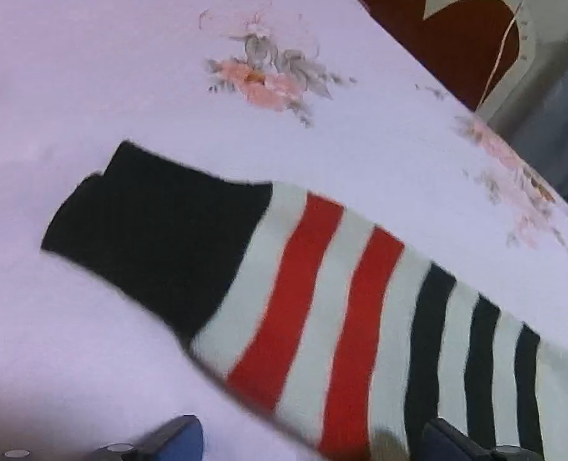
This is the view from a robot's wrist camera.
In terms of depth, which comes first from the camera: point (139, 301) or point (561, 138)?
point (139, 301)
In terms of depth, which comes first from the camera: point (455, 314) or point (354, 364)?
point (354, 364)
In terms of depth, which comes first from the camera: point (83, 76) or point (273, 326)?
point (273, 326)
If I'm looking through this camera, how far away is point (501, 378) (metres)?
0.201 m
